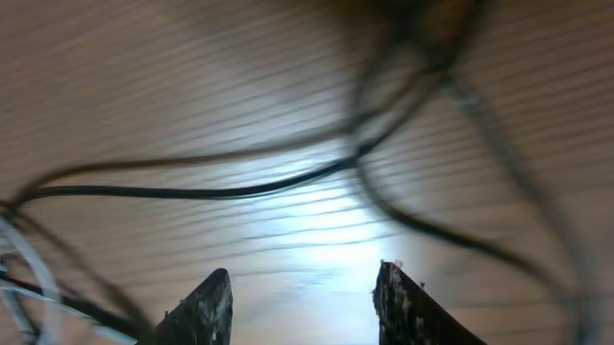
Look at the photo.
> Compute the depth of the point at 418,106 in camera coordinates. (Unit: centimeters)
14.4 cm
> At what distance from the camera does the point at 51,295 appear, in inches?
7.7 in
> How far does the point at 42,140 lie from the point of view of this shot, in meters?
0.154 m
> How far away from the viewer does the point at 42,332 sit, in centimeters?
21.1 cm
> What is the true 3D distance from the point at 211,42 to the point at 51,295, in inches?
7.0 in
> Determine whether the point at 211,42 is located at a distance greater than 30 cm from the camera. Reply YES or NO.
NO
